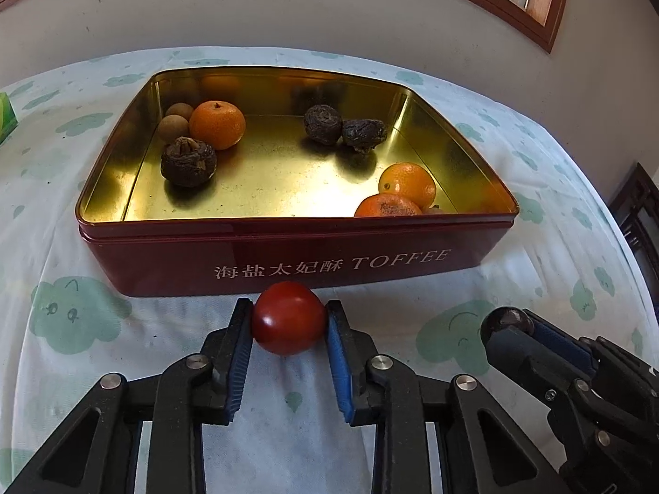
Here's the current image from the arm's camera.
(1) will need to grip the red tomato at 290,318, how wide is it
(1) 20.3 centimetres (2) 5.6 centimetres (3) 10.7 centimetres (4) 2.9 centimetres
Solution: (4) 2.9 centimetres
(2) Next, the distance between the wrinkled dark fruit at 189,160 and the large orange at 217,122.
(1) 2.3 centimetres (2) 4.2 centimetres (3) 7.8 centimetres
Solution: (2) 4.2 centimetres
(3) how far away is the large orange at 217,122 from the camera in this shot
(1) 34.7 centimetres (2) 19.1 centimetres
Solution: (2) 19.1 centimetres
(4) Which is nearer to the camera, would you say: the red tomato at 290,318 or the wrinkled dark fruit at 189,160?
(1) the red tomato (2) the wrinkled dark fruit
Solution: (1) the red tomato
